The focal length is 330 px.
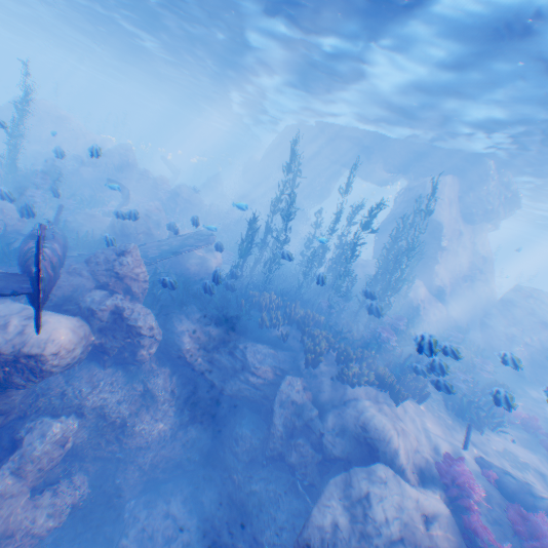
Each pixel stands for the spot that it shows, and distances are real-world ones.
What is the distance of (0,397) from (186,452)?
604cm

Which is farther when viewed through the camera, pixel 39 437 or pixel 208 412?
pixel 208 412

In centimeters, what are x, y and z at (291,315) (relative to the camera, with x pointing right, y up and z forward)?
(73, -166, 1351)

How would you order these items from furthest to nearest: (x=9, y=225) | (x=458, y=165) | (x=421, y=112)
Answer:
1. (x=458, y=165)
2. (x=421, y=112)
3. (x=9, y=225)

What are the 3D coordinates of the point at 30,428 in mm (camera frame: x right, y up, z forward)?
(-5753, -3620, 7921)

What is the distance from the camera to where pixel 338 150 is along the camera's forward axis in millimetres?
30284

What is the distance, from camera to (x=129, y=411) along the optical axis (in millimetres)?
10240

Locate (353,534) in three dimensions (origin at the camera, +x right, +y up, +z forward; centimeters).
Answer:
(168, -550, 730)

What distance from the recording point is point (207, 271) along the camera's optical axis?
1623cm

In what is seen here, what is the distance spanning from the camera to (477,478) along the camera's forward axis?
386 inches

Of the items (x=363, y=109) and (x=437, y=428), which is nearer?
(x=437, y=428)

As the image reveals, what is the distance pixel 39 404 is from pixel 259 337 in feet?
22.9

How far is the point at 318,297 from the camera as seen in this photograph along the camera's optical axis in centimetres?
1833

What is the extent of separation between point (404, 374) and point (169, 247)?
10871 mm

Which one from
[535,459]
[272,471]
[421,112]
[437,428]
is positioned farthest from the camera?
[421,112]

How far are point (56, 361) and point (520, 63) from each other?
1700cm

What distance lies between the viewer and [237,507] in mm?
10913

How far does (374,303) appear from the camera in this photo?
12518 mm

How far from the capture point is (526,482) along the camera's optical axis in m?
9.77

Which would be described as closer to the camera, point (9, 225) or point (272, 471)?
point (272, 471)

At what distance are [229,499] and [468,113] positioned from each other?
2032cm

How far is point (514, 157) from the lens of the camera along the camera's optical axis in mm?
20566

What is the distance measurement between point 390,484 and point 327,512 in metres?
1.67
